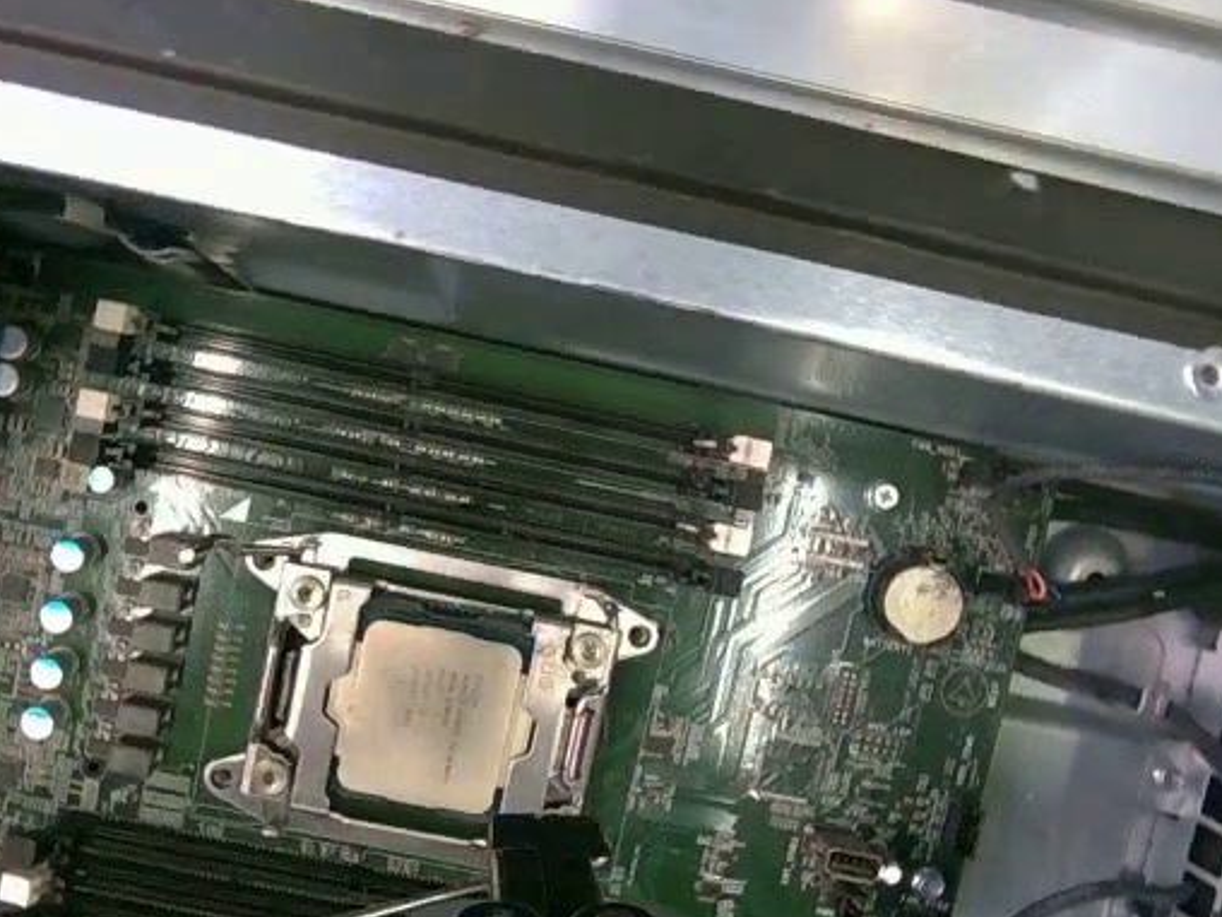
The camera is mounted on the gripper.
The motherboard socket at pixel (426,706) from the coin battery at pixel (917,602), distance?
a: 0.076 meters b: 0.124 meters

b

How wide is the coin battery from the gripper's point of view (m)?

0.022 meters.

